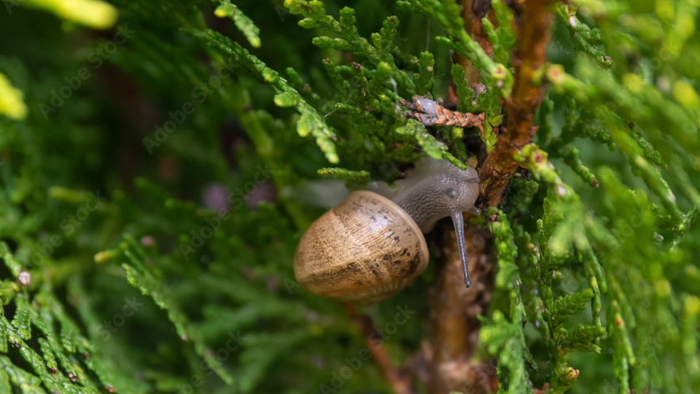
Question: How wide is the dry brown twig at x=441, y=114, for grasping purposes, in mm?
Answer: 4 mm

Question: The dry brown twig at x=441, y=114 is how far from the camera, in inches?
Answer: 5.7 in

